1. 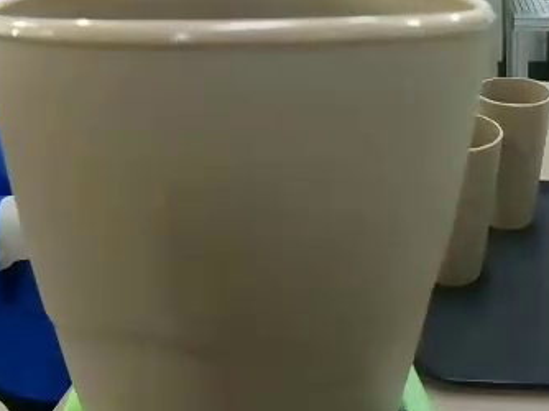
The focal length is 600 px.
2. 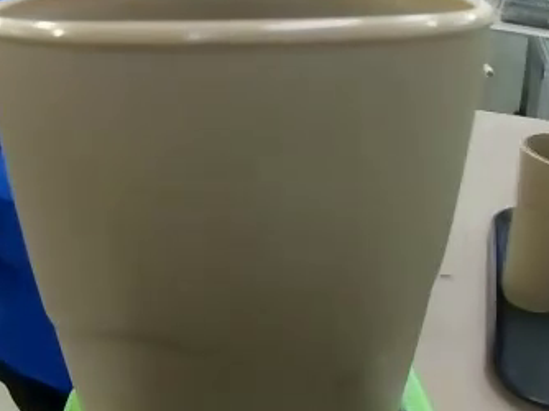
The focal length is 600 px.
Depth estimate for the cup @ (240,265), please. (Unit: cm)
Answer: 6.5
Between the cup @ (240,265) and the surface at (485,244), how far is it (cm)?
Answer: 64.9
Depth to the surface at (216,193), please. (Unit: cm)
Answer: 6.0
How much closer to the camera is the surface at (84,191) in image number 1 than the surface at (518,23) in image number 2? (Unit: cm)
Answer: 201.3
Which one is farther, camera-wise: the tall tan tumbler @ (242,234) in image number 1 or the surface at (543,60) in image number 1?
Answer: surface at (543,60) in image number 1
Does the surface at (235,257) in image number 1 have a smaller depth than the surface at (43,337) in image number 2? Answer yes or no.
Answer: yes
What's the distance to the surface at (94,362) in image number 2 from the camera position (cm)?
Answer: 8.0
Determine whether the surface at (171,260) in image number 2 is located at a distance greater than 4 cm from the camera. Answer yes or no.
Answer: yes
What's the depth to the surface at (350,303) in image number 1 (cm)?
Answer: 7.4
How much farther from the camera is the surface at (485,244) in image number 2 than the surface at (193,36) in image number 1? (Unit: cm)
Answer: 61.0
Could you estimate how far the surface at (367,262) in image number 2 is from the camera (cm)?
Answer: 7.0
